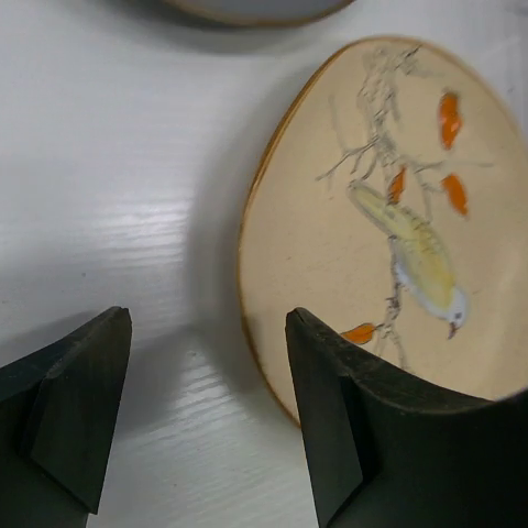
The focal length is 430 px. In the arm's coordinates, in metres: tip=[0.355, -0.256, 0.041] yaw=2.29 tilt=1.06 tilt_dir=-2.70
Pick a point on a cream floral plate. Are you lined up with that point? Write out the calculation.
Cream floral plate: at (394, 222)
Where the gripper would land if lowered straight down: (181, 317)
Error right in the image ≈ 0.108 m
Error up in the image ≈ 0.046 m
Image right, in the arm's axes = (cos(yaw), sin(yaw)) = (cos(2.29), sin(2.29)) = (-0.659, 0.752)
Image up, in the arm's axes = (-sin(yaw), cos(yaw)) = (-0.752, -0.659)
Move = error right × image right + error up × image up = 0.108 × (-0.659, 0.752) + 0.046 × (-0.752, -0.659) = (-0.106, 0.051) m
Goal = tip + move = (0.355, -0.256) + (-0.106, 0.051) = (0.249, -0.205) m
Distance to move = √((-0.106)² + 0.051²) = 0.118 m
Lined up (within 0.02 m)? 0.118 ≥ 0.02, so no
